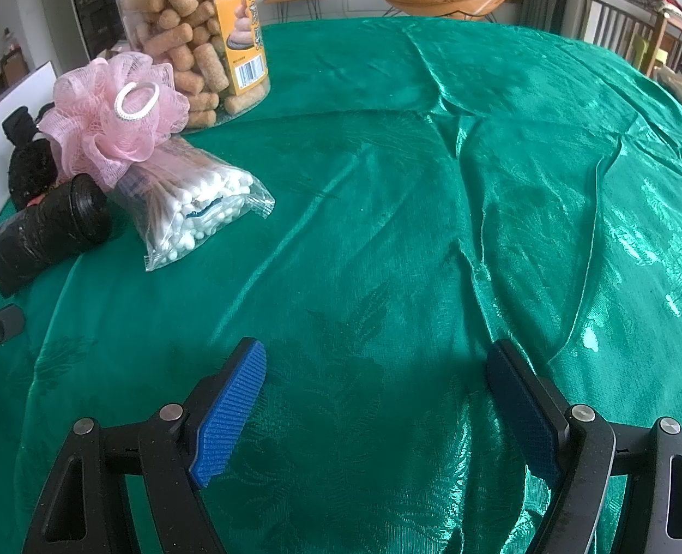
1. From the spot at (544, 476), how far is the spot at (532, 523)? Give it in centimetres. Leave out the unit.
3.6
2. Estimate, in the real 3D scene, the distance from the spot at (263, 443) to the spot at (114, 132). Give it in centimetres. Leave out the unit.
16.3
3. Which is the more distant of the spot at (544, 476) and the spot at (189, 370)?
spot at (189, 370)
